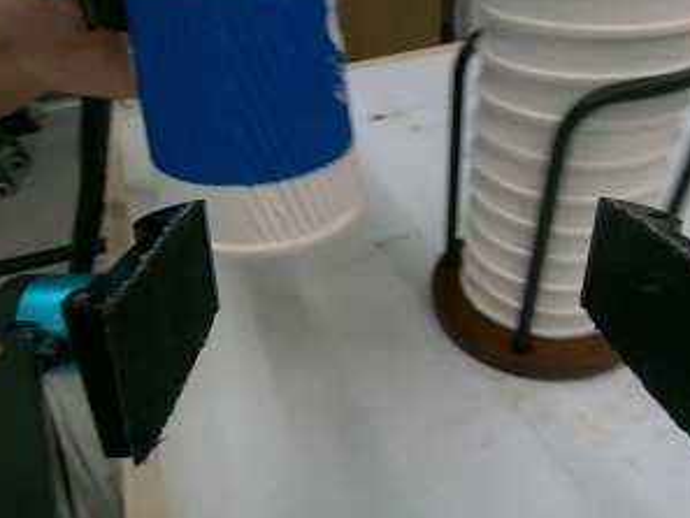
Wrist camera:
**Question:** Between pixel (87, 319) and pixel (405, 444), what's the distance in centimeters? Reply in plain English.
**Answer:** Looks like 15.8 cm.

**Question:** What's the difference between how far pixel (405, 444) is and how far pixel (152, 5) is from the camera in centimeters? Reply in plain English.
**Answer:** I'd say 7.1 cm.

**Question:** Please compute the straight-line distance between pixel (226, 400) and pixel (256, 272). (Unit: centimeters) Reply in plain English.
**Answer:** They're about 9.0 cm apart.

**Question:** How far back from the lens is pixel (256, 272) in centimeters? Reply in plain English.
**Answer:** Close to 29.6 cm.

